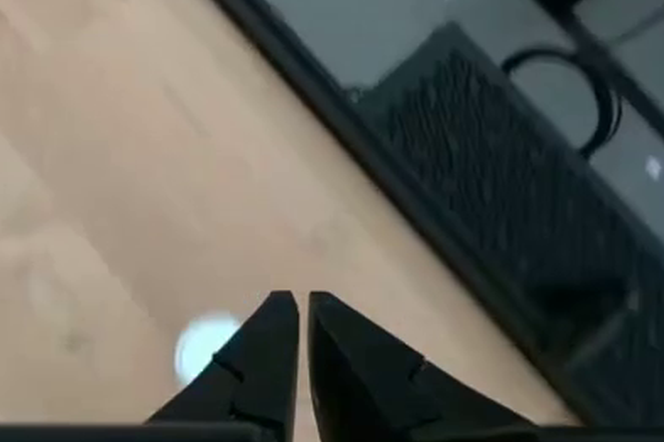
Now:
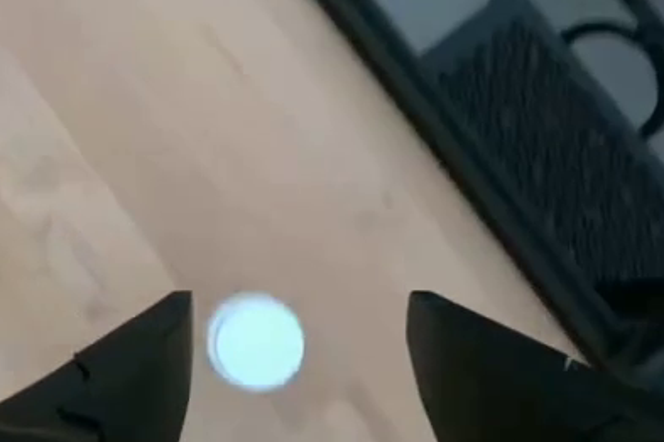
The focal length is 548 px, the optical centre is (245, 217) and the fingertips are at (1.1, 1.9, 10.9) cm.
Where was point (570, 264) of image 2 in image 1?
[503, 272]
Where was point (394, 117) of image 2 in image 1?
[338, 153]
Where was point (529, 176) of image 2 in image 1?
[480, 195]
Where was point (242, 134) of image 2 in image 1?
[200, 176]
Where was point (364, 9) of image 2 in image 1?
[302, 59]
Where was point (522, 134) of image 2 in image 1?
[470, 156]
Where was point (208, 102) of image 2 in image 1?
[168, 150]
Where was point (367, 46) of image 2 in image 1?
[307, 92]
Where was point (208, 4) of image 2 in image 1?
[165, 63]
